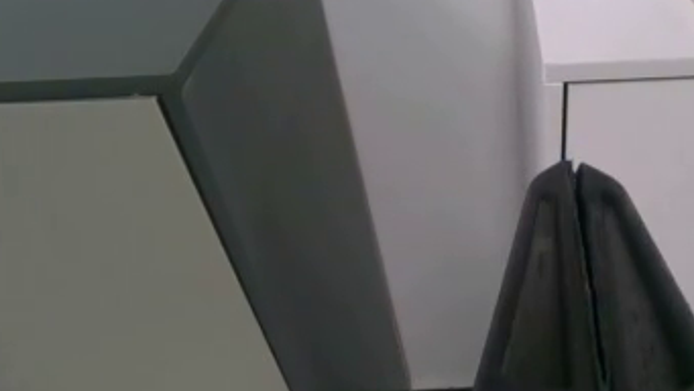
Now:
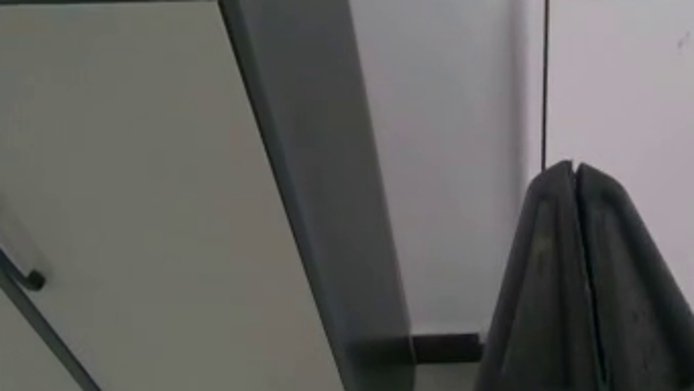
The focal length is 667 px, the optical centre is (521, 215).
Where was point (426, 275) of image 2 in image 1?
[427, 330]
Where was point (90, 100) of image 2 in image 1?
[12, 215]
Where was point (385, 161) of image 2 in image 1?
[379, 217]
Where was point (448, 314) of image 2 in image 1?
[452, 368]
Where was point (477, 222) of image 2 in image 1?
[482, 276]
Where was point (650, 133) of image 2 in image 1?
[688, 231]
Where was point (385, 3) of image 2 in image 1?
[374, 50]
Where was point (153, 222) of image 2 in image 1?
[104, 337]
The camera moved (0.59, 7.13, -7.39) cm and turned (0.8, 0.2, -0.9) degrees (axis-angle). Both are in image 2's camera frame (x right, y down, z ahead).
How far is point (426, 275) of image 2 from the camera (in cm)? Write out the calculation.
Same point in image 1: (427, 330)
Lens distortion: small
With the camera's turn undone = (427, 330) rotated by (-0.8, -0.2, 0.9) degrees = (423, 338)
Disparity in y = 338 - 275 = 63 px
Pixels from centre = 338 - 215 = 123 px
Depth = (focal length × move down - pixels from centre × move ahead) / disparity = (667 × 7.13 - 123 × (-7.39)) / 63 = (4755.71 - (-908.97)) / 63 = 5664.68 / 63 = 89.9 cm
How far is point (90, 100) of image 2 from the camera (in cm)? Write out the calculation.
Same point in image 1: (12, 215)
Lens distortion: small
With the camera's turn undone = (12, 215) rotated by (-0.8, -0.2, 0.9) degrees = (8, 216)
Disparity in y = 216 - 100 = 116 px
Pixels from centre = 216 - 215 = 1 px
Depth = (focal length × move down - pixels from centre × move ahead) / disparity = (667 × 7.13 - 1 × (-7.39)) / 116 = (4755.71 - (-7.39)) / 116 = 4763.1 / 116 = 41.1 cm
